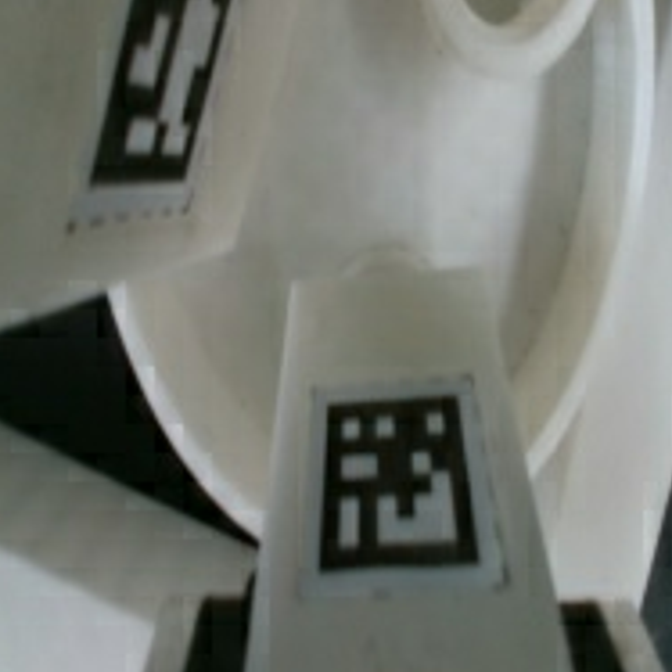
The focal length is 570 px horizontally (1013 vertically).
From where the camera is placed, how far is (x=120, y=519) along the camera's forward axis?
141 mm

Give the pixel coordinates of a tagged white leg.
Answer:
[400,476]

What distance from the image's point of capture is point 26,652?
13.4cm

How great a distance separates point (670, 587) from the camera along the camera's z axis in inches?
5.71

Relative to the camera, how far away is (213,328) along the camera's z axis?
0.133 metres

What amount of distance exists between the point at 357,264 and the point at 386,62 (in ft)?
0.086

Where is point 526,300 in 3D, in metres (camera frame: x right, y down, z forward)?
(0.042, -0.005, 0.125)

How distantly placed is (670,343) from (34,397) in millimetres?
150

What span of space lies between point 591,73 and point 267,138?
6.9 cm

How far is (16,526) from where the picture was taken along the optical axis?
0.134m

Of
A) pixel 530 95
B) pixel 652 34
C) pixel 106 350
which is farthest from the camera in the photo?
pixel 106 350

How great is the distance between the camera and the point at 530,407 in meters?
0.118

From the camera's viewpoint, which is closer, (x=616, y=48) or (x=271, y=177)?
(x=616, y=48)

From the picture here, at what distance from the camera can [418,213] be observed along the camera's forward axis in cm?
12.9

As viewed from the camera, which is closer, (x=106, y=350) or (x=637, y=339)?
(x=637, y=339)

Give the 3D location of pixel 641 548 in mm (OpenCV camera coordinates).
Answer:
(62, 24, 113)

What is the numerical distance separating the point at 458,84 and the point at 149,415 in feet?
0.292

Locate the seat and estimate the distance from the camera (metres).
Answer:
[422,224], 0.129 metres

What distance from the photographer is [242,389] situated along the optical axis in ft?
0.428
